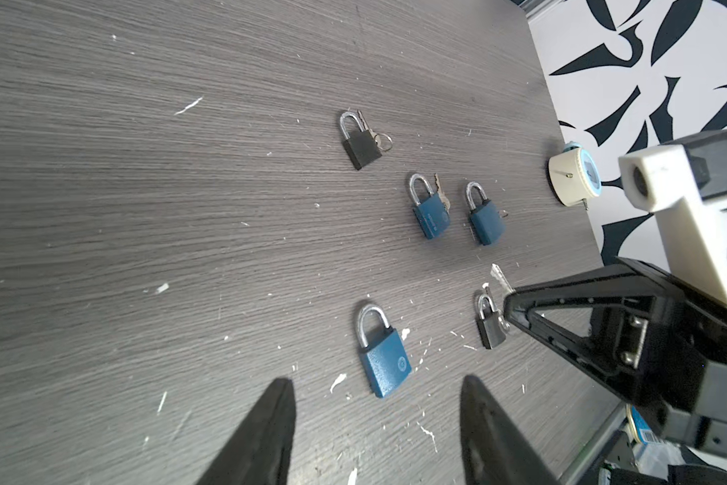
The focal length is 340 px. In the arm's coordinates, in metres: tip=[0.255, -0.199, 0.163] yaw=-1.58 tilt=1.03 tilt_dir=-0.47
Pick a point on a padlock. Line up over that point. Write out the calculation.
Padlock: pixel (385, 357)
Where the gripper would land: (217, 380)
Error right in the picture ~ 0.122 m
Error up in the picture ~ 0.012 m
Picture right, in the arm's axes = (cos(yaw), sin(yaw)) = (cos(-1.58), sin(-1.58)) = (-0.009, -1.000)
Picture up, in the arm's axes = (-sin(yaw), cos(yaw)) = (1.000, -0.009)
Move = error right * picture right + error up * picture up = 0.122 * (-0.009, -1.000) + 0.012 * (1.000, -0.009) = (0.011, -0.122) m
Target = tip + move = (0.255, -0.199) + (0.011, -0.122) = (0.266, -0.321) m
Length of the move = sqrt(0.011**2 + (-0.122)**2) = 0.122 m
Lined up to begin with (within 0.02 m)? 0.122 >= 0.02, so no
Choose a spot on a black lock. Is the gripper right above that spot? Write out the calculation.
Black lock: pixel (362, 145)
Where the gripper would land: (217, 380)
Error right in the picture ~ 0.095 m
Error up in the picture ~ 0.185 m
Picture right, in the arm's axes = (cos(yaw), sin(yaw)) = (cos(-1.58), sin(-1.58)) = (-0.009, -1.000)
Picture up, in the arm's axes = (-sin(yaw), cos(yaw)) = (1.000, -0.009)
Move = error right * picture right + error up * picture up = 0.095 * (-0.009, -1.000) + 0.185 * (1.000, -0.009) = (0.184, -0.097) m
Target = tip + move = (0.255, -0.199) + (0.184, -0.097) = (0.439, -0.296) m
Length of the move = sqrt(0.184**2 + (-0.097)**2) = 0.208 m
Lined up (within 0.02 m)? 0.208 >= 0.02, so no
